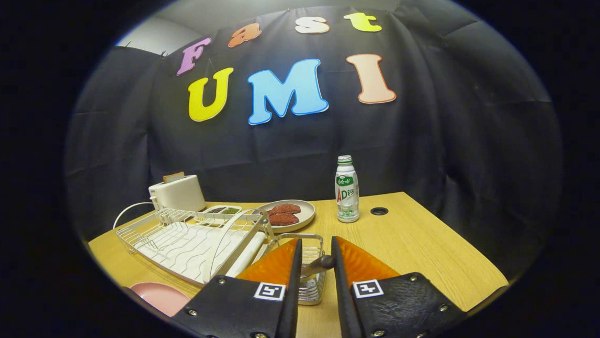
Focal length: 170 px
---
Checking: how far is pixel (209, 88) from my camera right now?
About 70.4cm.

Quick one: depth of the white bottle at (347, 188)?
About 40.9cm.

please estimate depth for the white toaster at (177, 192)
About 50.2cm.

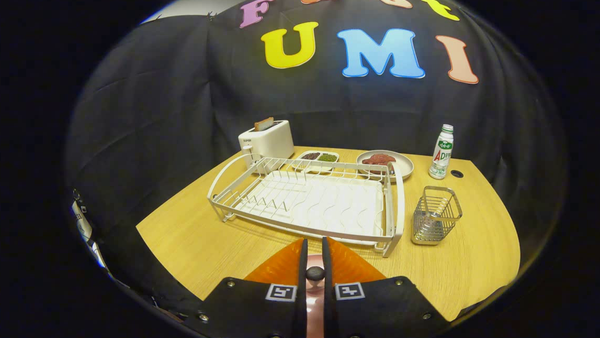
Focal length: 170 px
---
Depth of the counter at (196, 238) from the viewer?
About 33.3cm.

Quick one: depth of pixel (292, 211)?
About 40.1cm.

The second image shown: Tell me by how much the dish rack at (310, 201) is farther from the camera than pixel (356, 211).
About 5.6cm.

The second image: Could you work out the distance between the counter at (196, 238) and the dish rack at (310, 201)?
About 31.9cm.

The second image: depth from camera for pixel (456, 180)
About 40.2cm.

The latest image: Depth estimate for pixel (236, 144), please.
About 98.2cm.

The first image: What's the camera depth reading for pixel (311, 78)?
About 61.8cm.

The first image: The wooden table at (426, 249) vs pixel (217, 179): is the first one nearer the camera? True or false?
True.

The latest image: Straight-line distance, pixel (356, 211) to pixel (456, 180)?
About 40.9cm.

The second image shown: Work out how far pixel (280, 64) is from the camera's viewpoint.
About 66.2cm.

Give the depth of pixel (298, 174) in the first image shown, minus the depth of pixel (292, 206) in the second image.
25.7cm.

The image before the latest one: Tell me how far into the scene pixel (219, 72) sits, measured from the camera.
About 68.7cm.

